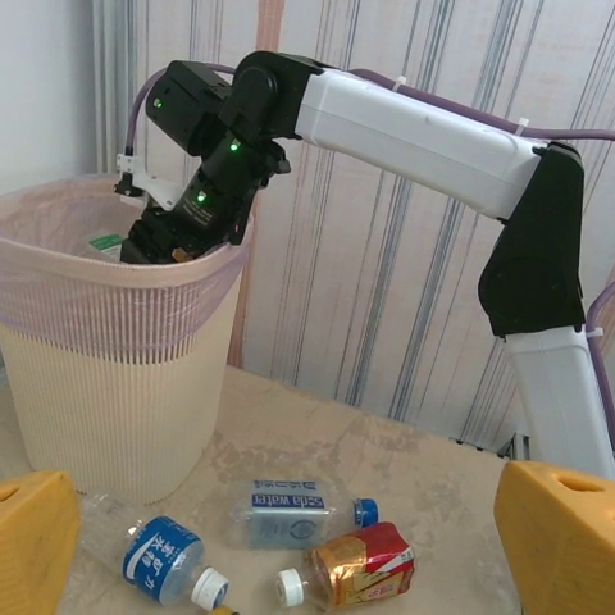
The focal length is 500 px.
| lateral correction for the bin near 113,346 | left |
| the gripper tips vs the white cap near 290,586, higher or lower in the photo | higher |
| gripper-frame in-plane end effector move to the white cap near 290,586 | right by 0.9 cm, down by 35.5 cm |
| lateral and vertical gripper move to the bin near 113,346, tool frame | left by 15.2 cm, down by 16.0 cm |
